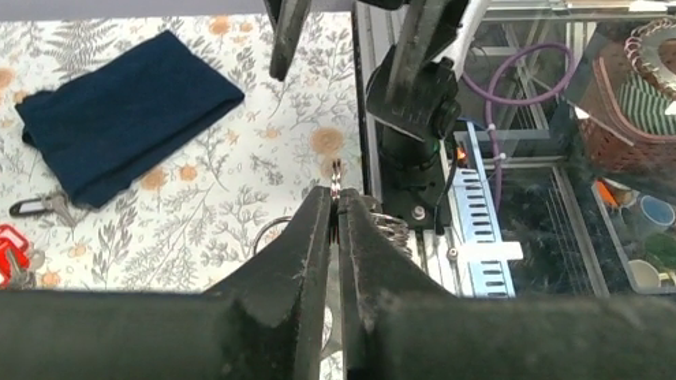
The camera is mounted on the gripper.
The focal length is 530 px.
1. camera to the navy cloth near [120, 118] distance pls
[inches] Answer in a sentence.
From the lens, the navy cloth near [120, 118] is about 24.6 in away.
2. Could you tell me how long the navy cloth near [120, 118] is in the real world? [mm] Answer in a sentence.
The length of the navy cloth near [120, 118] is about 217 mm.
